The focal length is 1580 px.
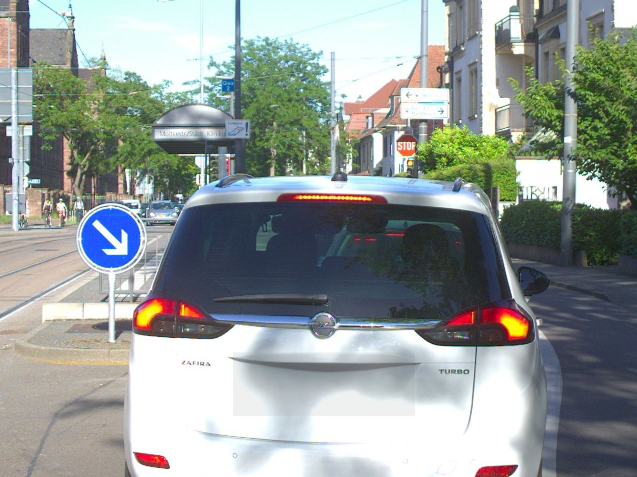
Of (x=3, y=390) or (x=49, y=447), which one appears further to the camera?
(x=3, y=390)

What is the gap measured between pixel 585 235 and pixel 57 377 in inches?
894

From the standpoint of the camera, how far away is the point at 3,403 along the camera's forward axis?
11.8 metres

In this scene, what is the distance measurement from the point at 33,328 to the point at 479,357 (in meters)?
12.7

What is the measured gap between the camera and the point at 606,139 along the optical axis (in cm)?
3478

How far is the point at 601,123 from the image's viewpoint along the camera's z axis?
114 ft

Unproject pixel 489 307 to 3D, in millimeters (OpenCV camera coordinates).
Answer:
(680, 272, 6311)

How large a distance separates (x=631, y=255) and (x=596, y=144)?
4276 millimetres

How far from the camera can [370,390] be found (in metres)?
6.35

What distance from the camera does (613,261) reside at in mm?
34240

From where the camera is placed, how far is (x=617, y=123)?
34631 mm

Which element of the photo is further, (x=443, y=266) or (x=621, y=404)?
(x=621, y=404)

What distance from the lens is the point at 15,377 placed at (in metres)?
13.4

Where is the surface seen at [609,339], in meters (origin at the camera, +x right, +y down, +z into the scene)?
(3.32, 1.15, 18.11)

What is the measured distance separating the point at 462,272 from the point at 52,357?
8.87m

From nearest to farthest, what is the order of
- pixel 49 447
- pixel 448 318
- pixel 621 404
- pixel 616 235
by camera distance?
1. pixel 448 318
2. pixel 49 447
3. pixel 621 404
4. pixel 616 235

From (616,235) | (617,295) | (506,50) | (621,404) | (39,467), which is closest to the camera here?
(39,467)

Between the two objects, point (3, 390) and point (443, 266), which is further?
point (3, 390)

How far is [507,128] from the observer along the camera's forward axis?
66915mm

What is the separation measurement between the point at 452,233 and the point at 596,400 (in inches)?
249

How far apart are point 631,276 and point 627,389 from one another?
1723cm

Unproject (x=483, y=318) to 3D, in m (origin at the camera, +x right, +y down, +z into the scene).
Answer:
(0.65, 0.32, 6.27)

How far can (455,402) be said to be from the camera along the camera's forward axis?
627 cm
